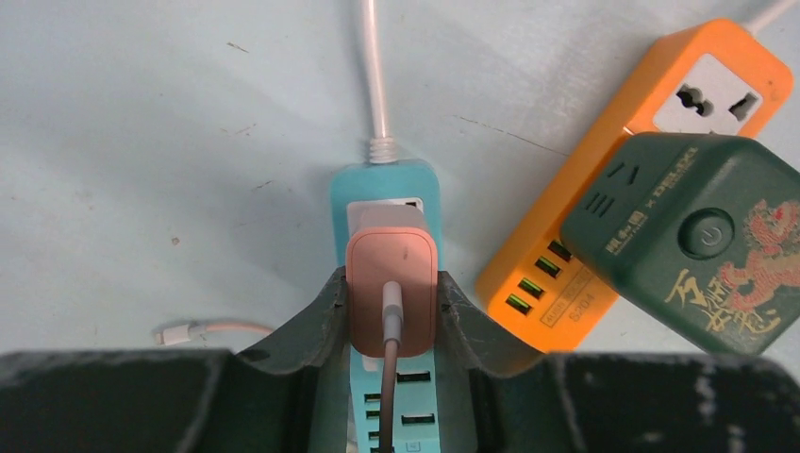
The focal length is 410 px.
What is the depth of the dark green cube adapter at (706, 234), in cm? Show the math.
Physical size ≈ 5.5 cm
Edge pixels: (648, 312), (769, 151)
Size in the image = √((769 - 648)² + (312 - 151)²) = 201 px
Depth = focal length × physical size / size in the image = 410 × 5.5 / 201 = 11.2 cm
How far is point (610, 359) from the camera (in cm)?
3.4
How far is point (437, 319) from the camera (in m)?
0.114
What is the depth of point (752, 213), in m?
0.114
